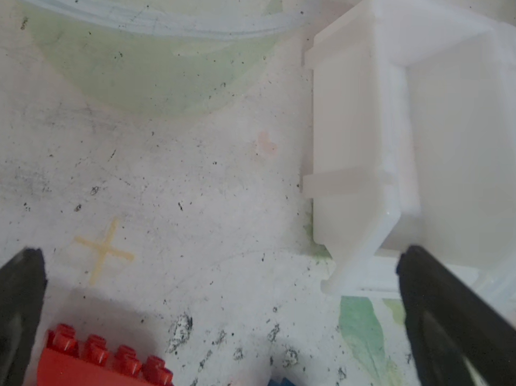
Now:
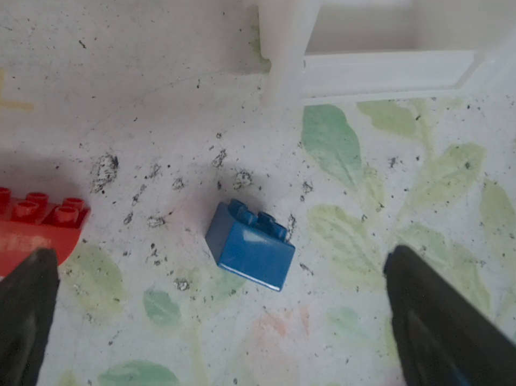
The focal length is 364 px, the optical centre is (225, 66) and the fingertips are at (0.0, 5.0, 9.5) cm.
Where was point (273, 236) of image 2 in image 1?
out of view
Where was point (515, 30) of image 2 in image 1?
[507, 260]
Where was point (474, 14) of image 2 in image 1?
[476, 239]
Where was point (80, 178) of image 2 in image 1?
[159, 335]
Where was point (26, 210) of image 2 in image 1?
[135, 365]
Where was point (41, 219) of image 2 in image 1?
[141, 376]
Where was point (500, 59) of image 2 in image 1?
[497, 280]
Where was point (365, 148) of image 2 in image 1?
[387, 341]
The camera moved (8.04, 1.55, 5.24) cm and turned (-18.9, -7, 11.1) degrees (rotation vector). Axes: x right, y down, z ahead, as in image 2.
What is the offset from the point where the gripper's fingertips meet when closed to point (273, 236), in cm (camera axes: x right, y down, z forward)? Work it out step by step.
Match in image 1: out of view, so can't triangulate
Depth by eye ≈ 16.2 cm
Right of the camera ≈ 2.2 cm
Down from the camera ≈ 7.1 cm
Offset = (right, down, depth) − fingertips = (2.2, 7.1, 16.2) − (0.0, 5.0, 9.5) = (2.2, 2.1, 6.7) cm
Between the fingers? no
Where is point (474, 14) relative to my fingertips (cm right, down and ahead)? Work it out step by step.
Match in image 1: (476, 239)
Lens distortion: small
Without the rotation = (476, 239) rotated by (18.9, 7, -11.1) degrees = (543, 63)
Parallax in x = 543 − 474 = 69 px
Pixels from centre = 543 − 225 = 318 px
Depth = (focal length × move right − pixels from centre × move ahead) ÷ parallax = (364 × 8.04 − 318 × 5.24) ÷ 69 = (2926.56 − 1666.32) ÷ 69 = 1260.24 ÷ 69 = 18.3 cm
Right of the camera ≈ 12.6 cm
Down from the camera ≈ -2.4 cm
Offset = (right, down, depth) − fingertips = (12.6, -2.4, 18.3) − (0.0, 5.0, 9.5) = (12.6, -7.4, 8.8) cm
Between the fingers? no
